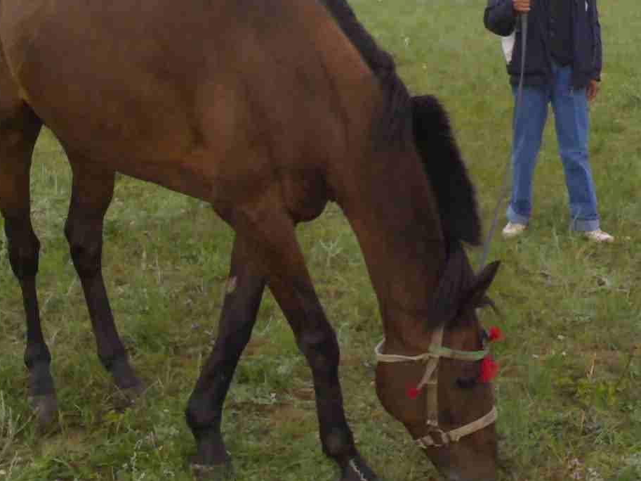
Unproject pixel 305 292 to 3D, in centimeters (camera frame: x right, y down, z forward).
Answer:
(-5, 16, 288)

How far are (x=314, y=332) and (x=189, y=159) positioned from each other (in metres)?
0.70

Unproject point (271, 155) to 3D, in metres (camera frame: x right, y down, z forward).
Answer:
(-0.15, -0.26, 2.78)

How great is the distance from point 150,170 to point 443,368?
1208mm

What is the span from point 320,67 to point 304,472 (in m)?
1.36

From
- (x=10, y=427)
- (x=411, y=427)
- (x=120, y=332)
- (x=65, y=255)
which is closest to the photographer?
(x=411, y=427)

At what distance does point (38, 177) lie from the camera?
21.0 ft

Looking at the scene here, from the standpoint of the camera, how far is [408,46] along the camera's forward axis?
1188 centimetres

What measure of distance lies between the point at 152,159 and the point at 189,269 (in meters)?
1.83

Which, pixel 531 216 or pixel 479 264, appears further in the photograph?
pixel 531 216

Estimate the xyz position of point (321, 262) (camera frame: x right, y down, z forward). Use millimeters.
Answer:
(5, 120, 5018)

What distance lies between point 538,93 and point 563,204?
89cm

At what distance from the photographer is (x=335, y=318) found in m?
4.36

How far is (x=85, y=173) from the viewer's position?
3.89 metres

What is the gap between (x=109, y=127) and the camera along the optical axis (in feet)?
10.3

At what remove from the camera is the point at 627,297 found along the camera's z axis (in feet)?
14.5

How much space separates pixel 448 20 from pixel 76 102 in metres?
13.1

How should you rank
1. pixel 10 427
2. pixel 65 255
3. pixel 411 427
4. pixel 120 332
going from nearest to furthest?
pixel 411 427 → pixel 10 427 → pixel 120 332 → pixel 65 255

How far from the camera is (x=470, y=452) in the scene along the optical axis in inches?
110

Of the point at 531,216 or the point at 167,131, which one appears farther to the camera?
the point at 531,216

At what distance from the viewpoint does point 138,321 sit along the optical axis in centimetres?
429

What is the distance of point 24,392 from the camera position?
12.3 ft
